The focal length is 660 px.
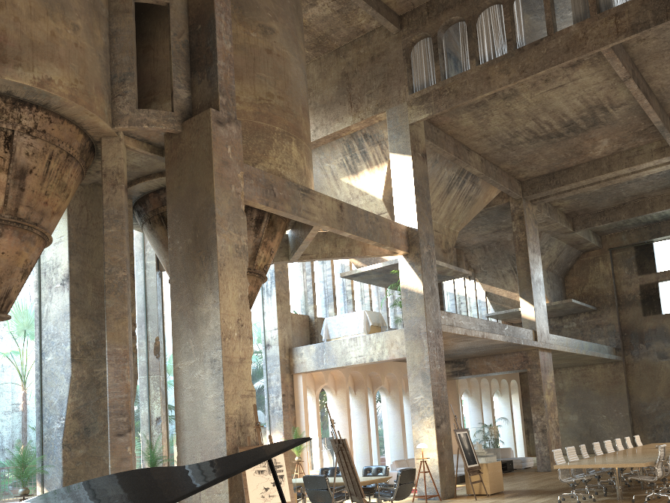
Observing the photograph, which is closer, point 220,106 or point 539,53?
point 220,106

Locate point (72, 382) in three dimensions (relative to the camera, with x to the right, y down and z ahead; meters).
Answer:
(-4.48, 2.21, 11.01)

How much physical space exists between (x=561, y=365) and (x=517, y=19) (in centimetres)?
1666

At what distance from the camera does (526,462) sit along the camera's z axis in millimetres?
21635

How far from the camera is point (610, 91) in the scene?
16754mm

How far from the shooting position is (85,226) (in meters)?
12.0

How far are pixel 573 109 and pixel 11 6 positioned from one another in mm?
13311

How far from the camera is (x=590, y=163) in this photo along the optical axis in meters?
20.9

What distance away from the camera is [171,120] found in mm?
10384

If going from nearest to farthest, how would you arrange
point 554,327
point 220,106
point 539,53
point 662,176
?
1. point 220,106
2. point 539,53
3. point 662,176
4. point 554,327

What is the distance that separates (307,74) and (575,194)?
31.5 feet

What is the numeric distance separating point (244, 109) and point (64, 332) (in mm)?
5105

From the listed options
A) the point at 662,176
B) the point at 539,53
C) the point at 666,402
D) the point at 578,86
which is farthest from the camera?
the point at 666,402

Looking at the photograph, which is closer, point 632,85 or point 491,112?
point 632,85

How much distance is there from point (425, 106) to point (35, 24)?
921 cm

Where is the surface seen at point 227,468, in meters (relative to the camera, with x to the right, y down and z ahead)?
(-0.41, 0.82, 2.43)

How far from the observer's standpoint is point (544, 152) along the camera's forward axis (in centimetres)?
1999

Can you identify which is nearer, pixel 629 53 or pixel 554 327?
pixel 629 53

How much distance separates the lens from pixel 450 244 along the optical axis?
21.1 meters

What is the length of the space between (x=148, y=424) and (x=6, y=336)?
13014 mm

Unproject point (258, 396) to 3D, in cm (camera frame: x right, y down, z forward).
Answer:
(-688, 1296, 5802)

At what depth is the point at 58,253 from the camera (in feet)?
38.7

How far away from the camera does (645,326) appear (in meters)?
27.7
